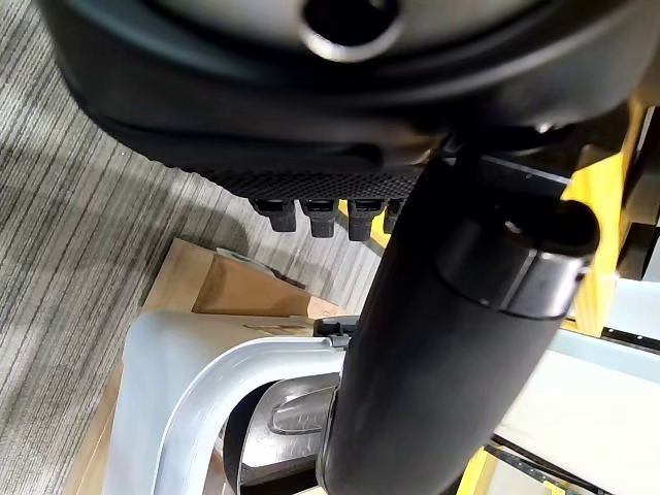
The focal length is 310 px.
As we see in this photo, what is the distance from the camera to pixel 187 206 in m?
0.583

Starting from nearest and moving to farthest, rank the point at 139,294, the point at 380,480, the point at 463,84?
1. the point at 463,84
2. the point at 380,480
3. the point at 139,294

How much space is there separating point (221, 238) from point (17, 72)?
368 millimetres

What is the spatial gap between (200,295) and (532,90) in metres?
0.530

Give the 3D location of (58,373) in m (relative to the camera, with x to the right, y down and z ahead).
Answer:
(-0.465, 0.183, 0.499)

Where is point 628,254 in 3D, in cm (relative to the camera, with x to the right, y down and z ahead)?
(56.1, -1.4, 60.7)

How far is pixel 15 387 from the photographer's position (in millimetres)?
463

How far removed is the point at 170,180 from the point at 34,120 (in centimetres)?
18.7

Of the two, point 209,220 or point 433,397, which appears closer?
point 433,397

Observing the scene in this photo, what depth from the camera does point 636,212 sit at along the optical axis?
456 mm

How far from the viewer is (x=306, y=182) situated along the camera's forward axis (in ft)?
0.287

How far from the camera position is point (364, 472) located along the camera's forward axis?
3.54 inches

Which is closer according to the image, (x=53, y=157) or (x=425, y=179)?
(x=425, y=179)

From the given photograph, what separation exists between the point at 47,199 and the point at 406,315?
23.51 inches

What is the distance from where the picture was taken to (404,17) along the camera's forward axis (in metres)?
0.040

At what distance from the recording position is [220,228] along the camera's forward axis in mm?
637

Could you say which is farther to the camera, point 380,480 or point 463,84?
point 380,480

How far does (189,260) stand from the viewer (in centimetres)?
54.2

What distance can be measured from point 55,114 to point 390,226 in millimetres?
550

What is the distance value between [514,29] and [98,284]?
0.643 metres

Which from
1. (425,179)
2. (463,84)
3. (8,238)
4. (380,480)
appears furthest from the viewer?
(8,238)

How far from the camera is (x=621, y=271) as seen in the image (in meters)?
0.624

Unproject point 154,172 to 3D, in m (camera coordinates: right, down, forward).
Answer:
(-0.327, -0.152, 0.533)
